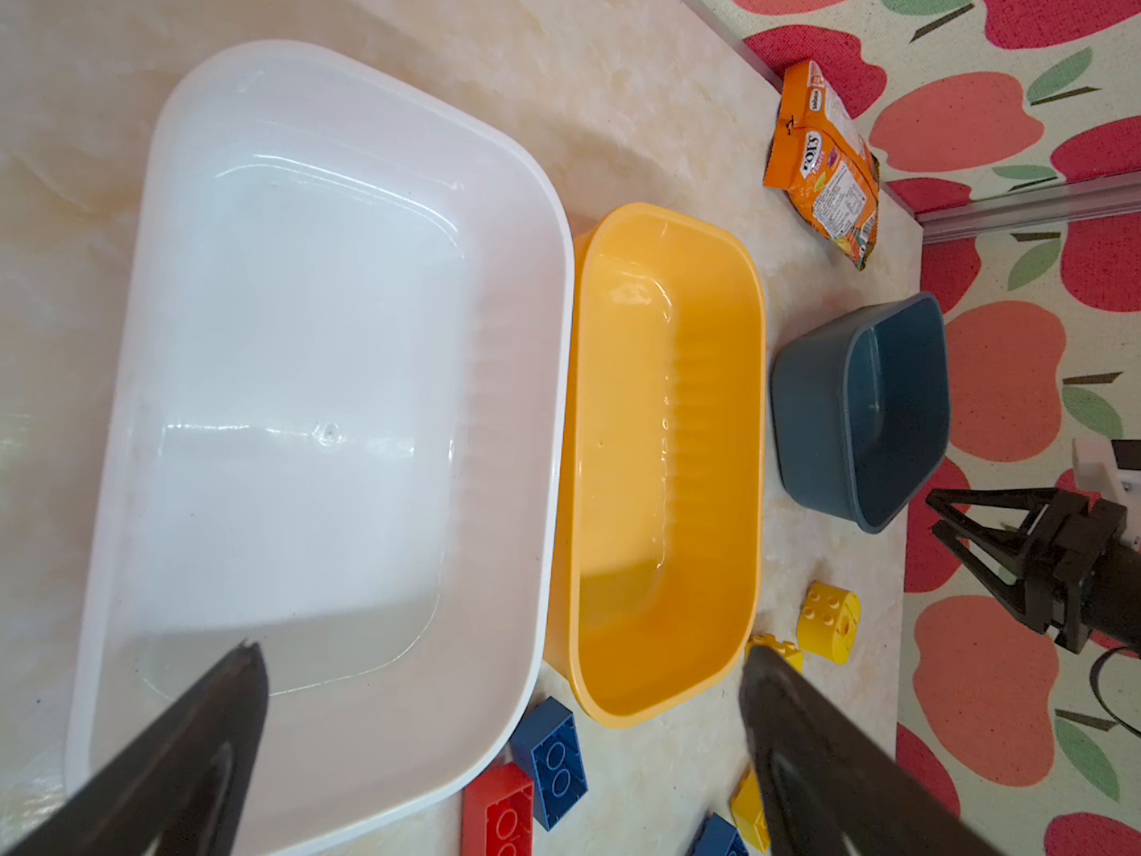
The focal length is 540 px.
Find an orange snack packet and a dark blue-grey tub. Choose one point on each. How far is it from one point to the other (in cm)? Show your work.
Orange snack packet: at (822, 165), depth ≈ 47.5 cm
Dark blue-grey tub: at (848, 455), depth ≈ 42.8 cm
Offset in the image plane ≈ 23.0 cm
Depth offset = 47.5 − 42.8 = 4.7 cm
Straight-line distance = √(offset in the image plane² + depth offset²) = √(23.0² + 4.7²) = 23.5 cm
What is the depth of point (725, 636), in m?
0.32
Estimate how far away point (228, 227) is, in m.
0.22
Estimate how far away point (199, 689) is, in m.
0.08
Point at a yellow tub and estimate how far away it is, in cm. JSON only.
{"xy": [655, 562], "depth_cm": 36.8}
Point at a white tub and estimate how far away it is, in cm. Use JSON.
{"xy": [328, 488], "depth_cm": 24.2}
